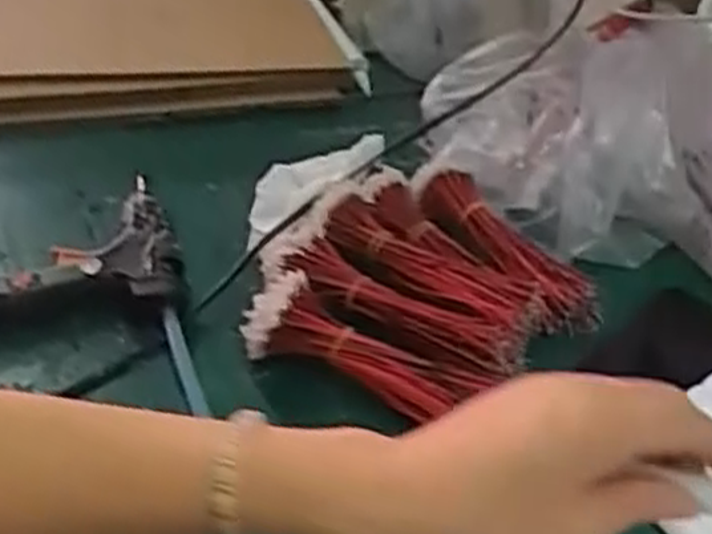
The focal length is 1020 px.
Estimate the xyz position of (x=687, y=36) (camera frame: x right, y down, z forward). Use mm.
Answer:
(197, -137, 596)

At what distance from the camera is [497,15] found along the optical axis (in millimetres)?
920

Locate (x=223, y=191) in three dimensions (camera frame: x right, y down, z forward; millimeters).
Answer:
(-88, -50, 683)

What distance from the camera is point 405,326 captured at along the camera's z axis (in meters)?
0.563

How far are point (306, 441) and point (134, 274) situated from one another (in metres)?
0.224

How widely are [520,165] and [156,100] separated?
0.788 ft

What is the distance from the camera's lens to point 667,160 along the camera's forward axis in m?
0.644

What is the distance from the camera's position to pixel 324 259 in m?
0.591

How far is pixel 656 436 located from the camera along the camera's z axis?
360 mm

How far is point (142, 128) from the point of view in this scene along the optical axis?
688mm

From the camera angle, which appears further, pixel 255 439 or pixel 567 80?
pixel 567 80

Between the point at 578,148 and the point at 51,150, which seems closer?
the point at 578,148

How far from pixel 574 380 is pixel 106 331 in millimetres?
274

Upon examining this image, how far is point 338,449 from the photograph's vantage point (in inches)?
14.14

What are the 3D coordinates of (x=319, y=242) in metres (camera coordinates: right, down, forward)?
(-0.021, -0.014, 0.601)

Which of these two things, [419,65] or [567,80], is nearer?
[567,80]

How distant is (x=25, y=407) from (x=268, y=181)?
1.102ft

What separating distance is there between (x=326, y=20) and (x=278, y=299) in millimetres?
463

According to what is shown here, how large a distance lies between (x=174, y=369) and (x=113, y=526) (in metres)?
0.186

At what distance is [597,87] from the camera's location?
2.138ft

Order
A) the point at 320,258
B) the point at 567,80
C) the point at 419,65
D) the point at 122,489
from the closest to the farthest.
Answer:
the point at 122,489, the point at 320,258, the point at 567,80, the point at 419,65

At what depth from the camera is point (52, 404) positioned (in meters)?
0.374

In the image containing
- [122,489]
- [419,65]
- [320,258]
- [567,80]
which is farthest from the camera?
[419,65]
